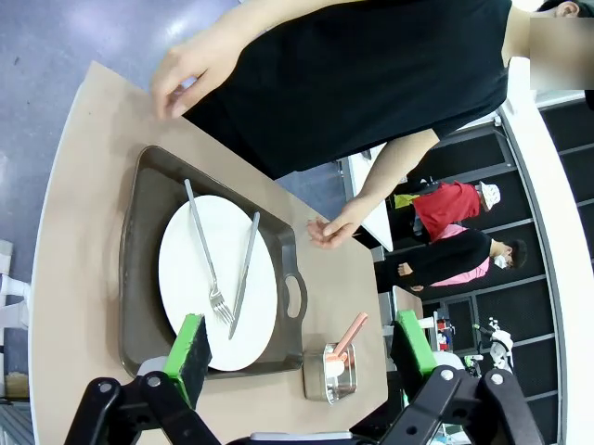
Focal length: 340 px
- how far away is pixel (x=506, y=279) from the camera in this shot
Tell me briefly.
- From where the picture was taken, pixel (x=506, y=279) is about 317.0 cm away.
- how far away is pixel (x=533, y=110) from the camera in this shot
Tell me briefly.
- From where the picture was taken, pixel (x=533, y=110) is about 320.1 cm away.
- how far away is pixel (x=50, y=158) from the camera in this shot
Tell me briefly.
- From where the picture was taken, pixel (x=50, y=158) is about 100.8 cm away.
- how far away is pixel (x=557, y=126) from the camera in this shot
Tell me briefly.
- From where the picture was taken, pixel (x=557, y=126) is about 300.0 cm away.
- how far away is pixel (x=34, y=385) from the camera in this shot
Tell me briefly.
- From where the picture was taken, pixel (x=34, y=385) is about 21.8 cm away.
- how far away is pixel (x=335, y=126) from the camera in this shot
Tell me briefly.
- From where the picture was taken, pixel (x=335, y=126) is about 61.2 cm away.
